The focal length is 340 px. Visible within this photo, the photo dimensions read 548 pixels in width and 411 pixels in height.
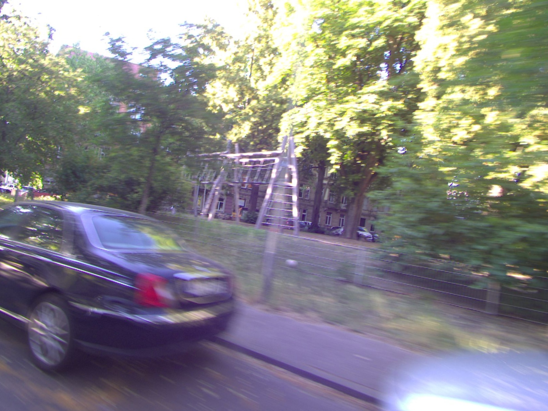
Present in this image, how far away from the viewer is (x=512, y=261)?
20.8 feet

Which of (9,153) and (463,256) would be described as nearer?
(463,256)

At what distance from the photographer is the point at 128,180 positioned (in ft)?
39.4

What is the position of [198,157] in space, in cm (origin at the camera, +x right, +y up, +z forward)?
(-189, 117, 846)

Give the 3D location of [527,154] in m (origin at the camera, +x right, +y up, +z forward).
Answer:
(5.82, 1.11, 8.01)

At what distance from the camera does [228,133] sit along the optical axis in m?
9.61

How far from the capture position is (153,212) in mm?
12849

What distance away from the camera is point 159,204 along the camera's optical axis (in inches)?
493

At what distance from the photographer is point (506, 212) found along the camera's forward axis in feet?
24.7

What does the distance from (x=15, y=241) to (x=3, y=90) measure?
541 inches

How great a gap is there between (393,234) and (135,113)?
687 centimetres

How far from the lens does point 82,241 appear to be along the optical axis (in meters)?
3.12

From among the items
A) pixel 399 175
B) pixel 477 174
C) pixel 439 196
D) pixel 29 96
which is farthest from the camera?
pixel 29 96

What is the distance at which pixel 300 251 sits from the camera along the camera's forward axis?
10142mm

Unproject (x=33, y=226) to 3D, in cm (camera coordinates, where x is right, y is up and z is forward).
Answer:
(-259, -21, 354)

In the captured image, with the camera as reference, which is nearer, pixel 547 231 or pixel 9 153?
pixel 547 231

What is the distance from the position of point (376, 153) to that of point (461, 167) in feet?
47.3

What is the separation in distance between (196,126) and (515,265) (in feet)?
25.4

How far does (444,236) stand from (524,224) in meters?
2.06

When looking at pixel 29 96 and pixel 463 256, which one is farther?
pixel 29 96

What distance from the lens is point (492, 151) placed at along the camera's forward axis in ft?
23.8

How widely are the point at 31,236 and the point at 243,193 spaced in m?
49.8

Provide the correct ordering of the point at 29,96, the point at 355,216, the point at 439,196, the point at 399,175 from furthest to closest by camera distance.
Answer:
the point at 355,216, the point at 29,96, the point at 399,175, the point at 439,196
